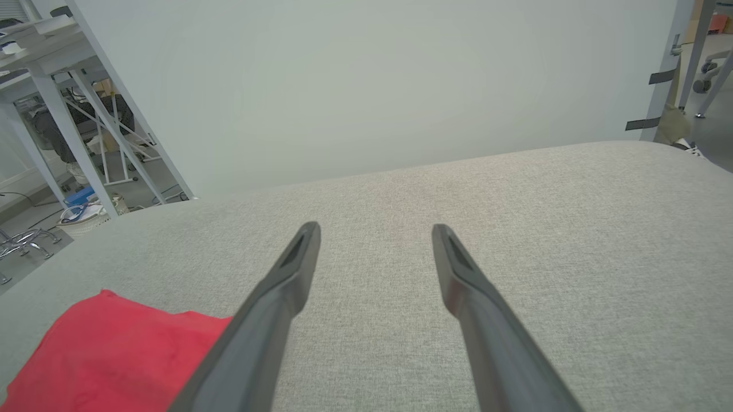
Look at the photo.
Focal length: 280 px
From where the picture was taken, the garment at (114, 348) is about 20.6 centimetres away.
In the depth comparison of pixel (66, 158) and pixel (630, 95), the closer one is pixel (630, 95).
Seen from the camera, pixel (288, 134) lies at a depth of 70.3 centimetres.
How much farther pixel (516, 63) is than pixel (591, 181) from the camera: 22.5 centimetres.
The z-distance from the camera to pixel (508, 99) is 58.8 centimetres.
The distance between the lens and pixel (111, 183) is 191.1 centimetres.
